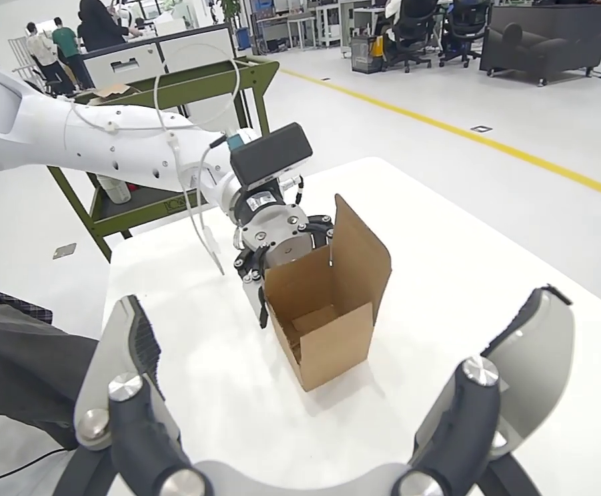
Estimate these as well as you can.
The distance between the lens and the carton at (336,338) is 0.29 meters.
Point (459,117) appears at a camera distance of 2.56 meters.
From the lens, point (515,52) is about 3.05 meters away.
